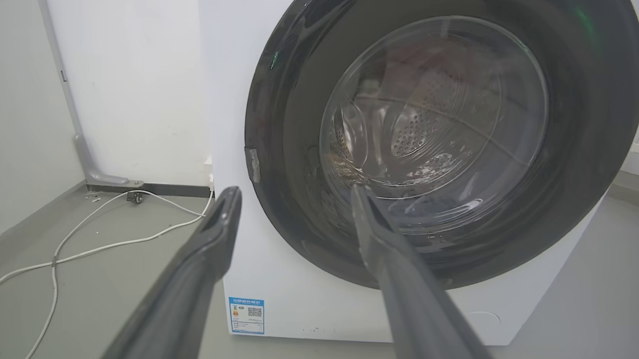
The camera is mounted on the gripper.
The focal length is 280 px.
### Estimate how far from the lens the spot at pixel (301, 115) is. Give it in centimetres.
Close to 35.8 centimetres.

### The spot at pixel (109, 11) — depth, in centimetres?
The spot at pixel (109, 11) sits about 78.4 centimetres away.

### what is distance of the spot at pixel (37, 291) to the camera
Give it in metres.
0.667 metres.

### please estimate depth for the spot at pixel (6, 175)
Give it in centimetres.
Around 73.9 centimetres.

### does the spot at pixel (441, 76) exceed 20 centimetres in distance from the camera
Yes

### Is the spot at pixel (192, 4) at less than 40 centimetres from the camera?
No

